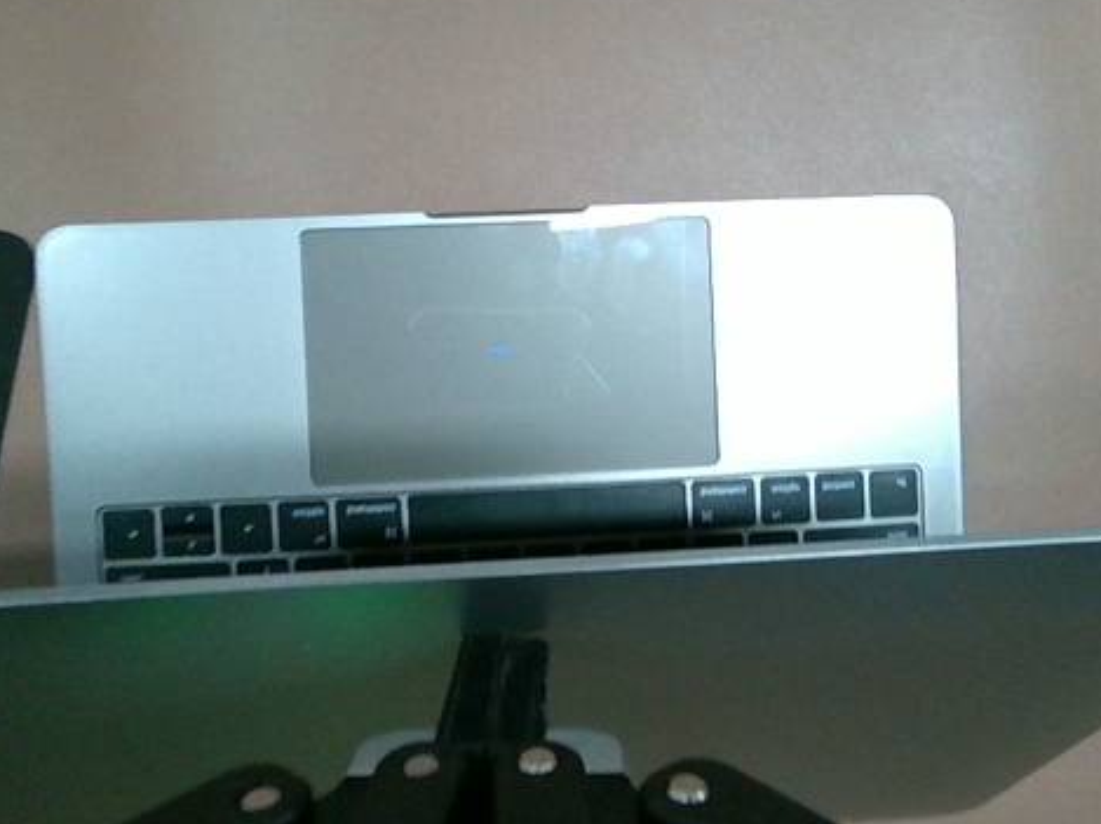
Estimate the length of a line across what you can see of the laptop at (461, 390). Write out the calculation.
Physical span ≈ 30.4 cm
Endpoints: (47, 406), (957, 371)
Apparent span = sqrt((957 - 47)^2 + (406 - 371)^2) = 911 px
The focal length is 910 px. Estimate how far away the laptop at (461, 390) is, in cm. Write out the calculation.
Depth = focal length * physical span / apparent span = 910 * 30.4 / 911 = 30.4 cm
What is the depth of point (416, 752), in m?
0.119
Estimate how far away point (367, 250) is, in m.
0.300
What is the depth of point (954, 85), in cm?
31.5
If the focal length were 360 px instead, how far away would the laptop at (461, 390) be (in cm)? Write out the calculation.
Depth = focal length * physical span / apparent span = 360 * 30.4 / 911 = 12.0 cm
